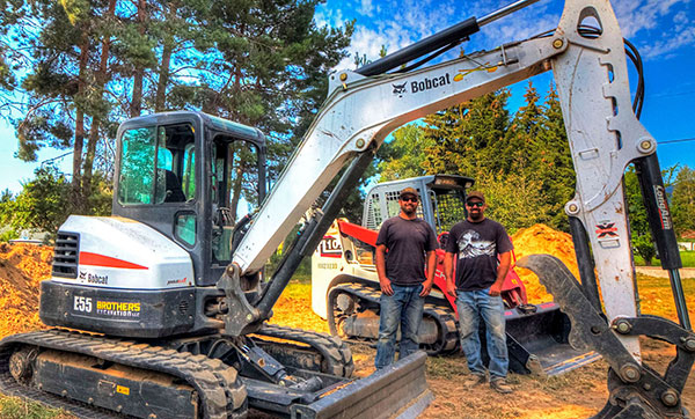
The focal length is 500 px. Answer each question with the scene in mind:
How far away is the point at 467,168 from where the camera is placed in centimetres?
2252

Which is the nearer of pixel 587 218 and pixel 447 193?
pixel 587 218

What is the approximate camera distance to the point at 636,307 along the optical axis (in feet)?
10.2

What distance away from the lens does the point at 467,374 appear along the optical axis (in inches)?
217

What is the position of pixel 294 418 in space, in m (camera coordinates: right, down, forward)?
(-0.31, 1.22, 2.93)

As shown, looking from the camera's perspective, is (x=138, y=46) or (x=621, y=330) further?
(x=138, y=46)

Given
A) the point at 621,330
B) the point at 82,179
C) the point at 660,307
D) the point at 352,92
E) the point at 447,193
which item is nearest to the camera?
the point at 621,330

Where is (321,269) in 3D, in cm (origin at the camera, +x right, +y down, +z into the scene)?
(-40, 92, 775)

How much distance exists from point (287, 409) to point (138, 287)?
1544 mm

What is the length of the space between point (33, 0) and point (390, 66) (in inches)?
502

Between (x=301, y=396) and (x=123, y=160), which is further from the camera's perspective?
(x=123, y=160)

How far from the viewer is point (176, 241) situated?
4254 mm

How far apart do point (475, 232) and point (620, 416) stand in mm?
2175

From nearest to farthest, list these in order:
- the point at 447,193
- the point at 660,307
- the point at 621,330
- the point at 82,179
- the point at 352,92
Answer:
the point at 621,330
the point at 352,92
the point at 447,193
the point at 660,307
the point at 82,179

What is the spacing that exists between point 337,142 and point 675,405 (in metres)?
2.73

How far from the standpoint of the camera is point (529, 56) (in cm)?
335

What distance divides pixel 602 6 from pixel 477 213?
217 cm

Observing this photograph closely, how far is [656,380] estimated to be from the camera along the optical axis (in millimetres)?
3004

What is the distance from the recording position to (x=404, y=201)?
485 centimetres

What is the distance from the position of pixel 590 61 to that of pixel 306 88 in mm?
13111

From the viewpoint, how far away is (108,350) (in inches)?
156

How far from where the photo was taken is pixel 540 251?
11.7 metres

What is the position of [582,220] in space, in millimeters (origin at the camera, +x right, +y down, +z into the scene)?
(1525, 72, 3262)
